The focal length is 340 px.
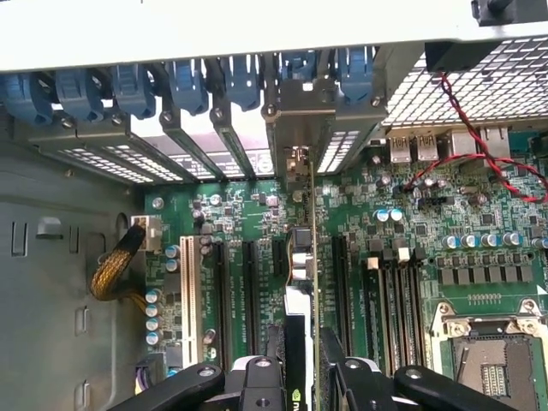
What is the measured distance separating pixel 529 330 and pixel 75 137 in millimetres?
283

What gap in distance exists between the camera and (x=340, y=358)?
112mm

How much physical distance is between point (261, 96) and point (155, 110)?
4.2 cm

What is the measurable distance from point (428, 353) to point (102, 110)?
0.235 meters

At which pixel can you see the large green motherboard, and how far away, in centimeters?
[428, 231], 23.1 centimeters

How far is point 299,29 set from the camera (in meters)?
0.090

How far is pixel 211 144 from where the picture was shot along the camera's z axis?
0.160m

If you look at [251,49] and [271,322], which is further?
[271,322]

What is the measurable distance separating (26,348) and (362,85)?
0.557ft

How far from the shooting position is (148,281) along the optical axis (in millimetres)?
234

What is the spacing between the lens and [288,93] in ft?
0.427

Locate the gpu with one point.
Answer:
(301, 257)

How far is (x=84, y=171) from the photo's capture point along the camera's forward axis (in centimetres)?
18.4

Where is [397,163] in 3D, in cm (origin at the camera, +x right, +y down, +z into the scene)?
(8.5, -3.2, 23.0)

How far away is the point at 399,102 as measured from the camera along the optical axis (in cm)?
17.0

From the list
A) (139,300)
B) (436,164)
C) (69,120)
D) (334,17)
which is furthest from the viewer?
(139,300)

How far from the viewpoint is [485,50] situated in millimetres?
100

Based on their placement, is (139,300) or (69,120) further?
(139,300)

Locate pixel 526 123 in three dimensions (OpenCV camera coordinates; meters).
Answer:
(0.160, -0.054, 0.211)
